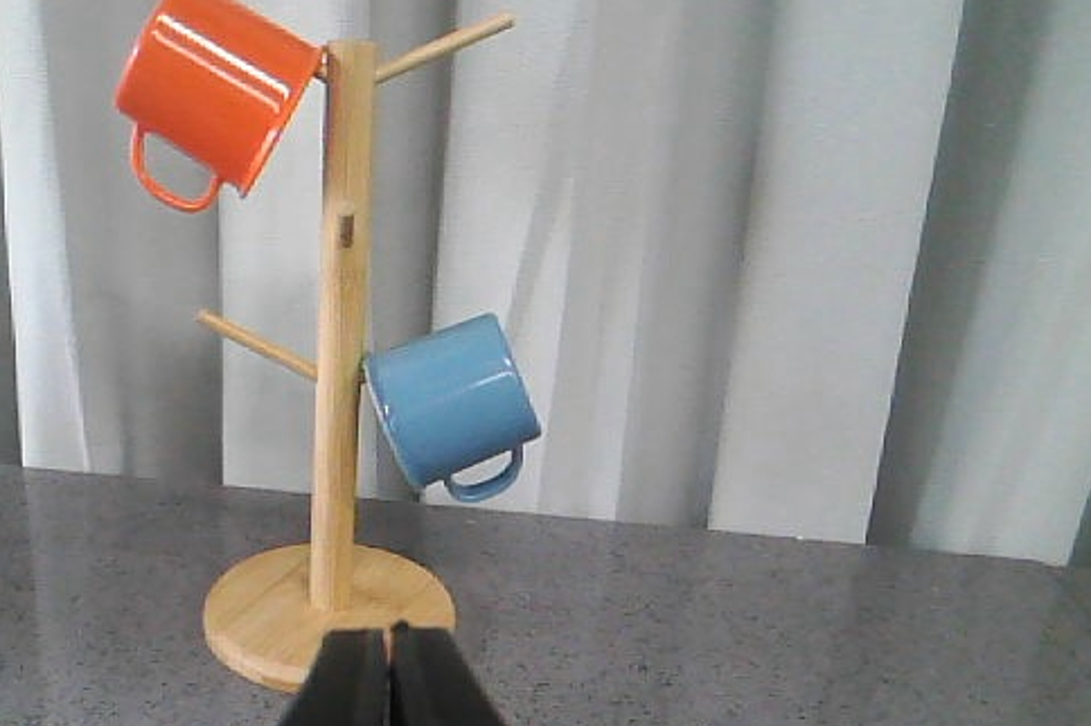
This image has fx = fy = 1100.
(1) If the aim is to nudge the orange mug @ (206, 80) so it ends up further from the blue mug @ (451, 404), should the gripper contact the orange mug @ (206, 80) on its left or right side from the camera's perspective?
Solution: Right.
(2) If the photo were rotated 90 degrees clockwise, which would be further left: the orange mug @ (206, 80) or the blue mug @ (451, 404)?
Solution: The blue mug.
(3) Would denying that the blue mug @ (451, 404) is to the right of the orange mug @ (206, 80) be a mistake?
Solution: Yes.
